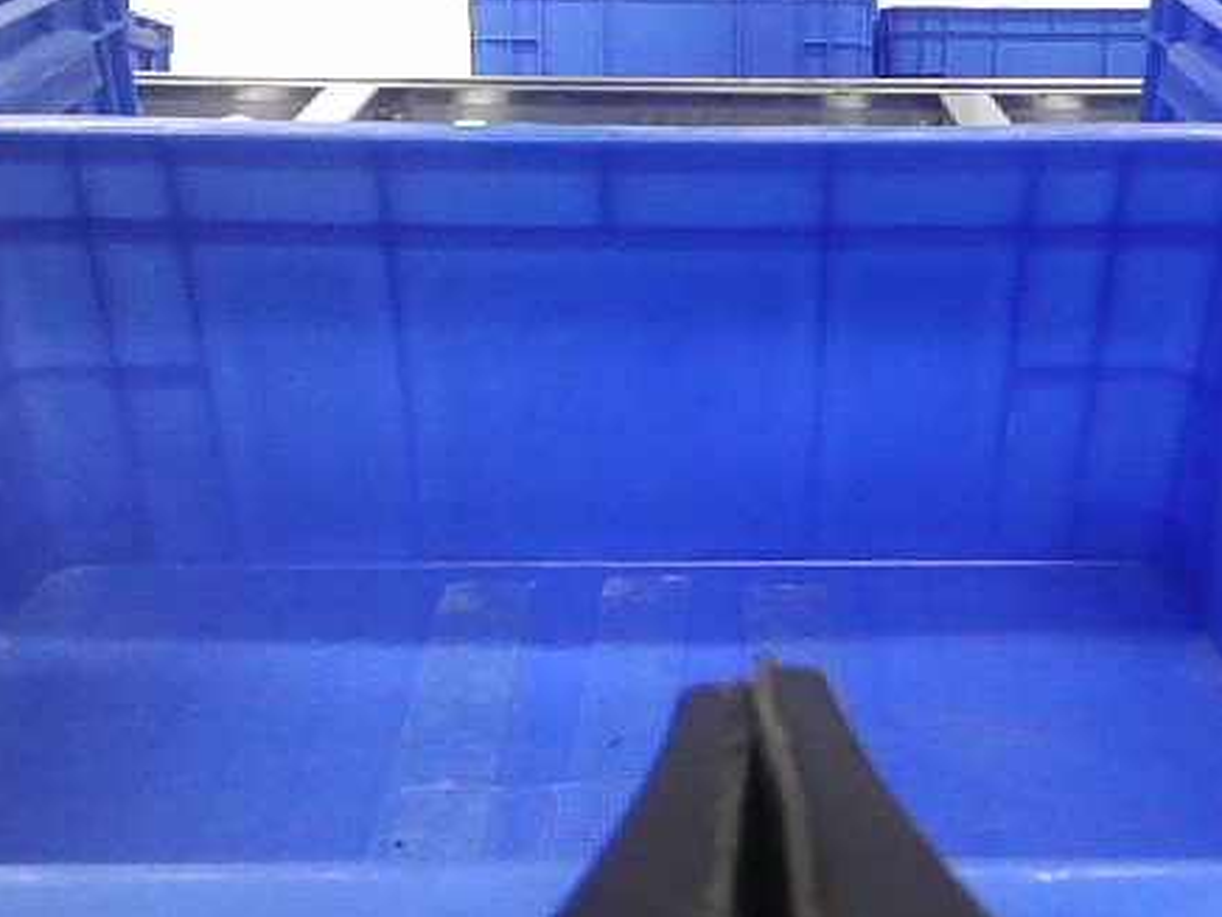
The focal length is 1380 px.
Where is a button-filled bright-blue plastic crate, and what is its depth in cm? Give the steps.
Position in the image: (547, 15)
Endpoints: (471, 16), (872, 20)
Span in pixels = sqrt((872 - 471)^2 + (20 - 16)^2) = 401 px
Real span ≈ 41.1 cm
Depth = focal length * real span / span in pixels = 1380 * 41.1 / 401 = 141.4 cm
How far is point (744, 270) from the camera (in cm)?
44.1
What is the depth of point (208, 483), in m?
0.47
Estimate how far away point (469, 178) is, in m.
0.42
